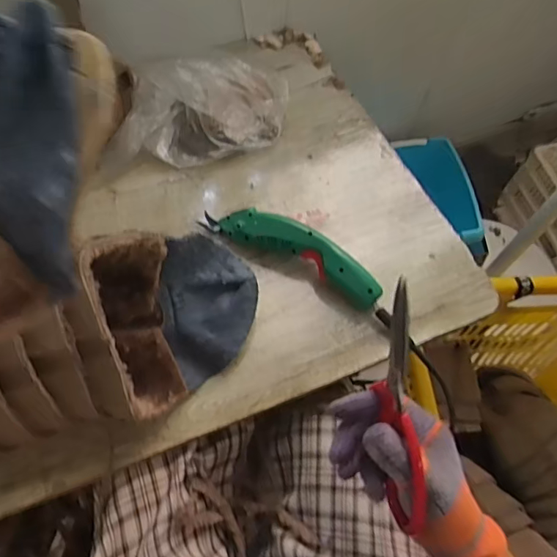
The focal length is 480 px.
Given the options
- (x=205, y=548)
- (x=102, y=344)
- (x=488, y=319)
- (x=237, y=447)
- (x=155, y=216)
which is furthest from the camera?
(x=488, y=319)

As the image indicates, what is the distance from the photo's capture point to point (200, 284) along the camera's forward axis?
1.732ft

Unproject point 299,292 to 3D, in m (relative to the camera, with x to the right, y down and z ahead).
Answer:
(0.025, 0.018, 0.601)

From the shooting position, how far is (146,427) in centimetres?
49.5

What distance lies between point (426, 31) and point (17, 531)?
4.814 feet

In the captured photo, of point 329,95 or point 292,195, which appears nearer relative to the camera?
point 292,195

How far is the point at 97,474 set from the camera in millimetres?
480

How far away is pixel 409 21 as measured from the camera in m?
1.37

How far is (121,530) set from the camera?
0.46 m

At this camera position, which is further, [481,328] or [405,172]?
[481,328]

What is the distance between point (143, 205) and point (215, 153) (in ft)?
0.41

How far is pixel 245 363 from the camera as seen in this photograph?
55.3 cm

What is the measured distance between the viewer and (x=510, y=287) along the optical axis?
2.659ft

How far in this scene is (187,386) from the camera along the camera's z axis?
515 mm

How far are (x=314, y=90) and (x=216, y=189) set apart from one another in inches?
10.33

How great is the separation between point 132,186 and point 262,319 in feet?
0.90

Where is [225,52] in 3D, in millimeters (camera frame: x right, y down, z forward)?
(-95, -401, 846)

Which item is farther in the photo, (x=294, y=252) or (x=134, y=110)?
(x=134, y=110)

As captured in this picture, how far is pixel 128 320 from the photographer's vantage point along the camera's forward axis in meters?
0.49

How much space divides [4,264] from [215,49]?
0.71m

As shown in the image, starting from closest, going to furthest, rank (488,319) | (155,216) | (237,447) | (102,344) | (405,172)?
(102,344) < (237,447) < (155,216) < (405,172) < (488,319)

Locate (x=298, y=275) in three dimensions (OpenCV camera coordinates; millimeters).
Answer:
(25, -3, 611)

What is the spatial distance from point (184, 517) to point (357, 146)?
0.56 metres
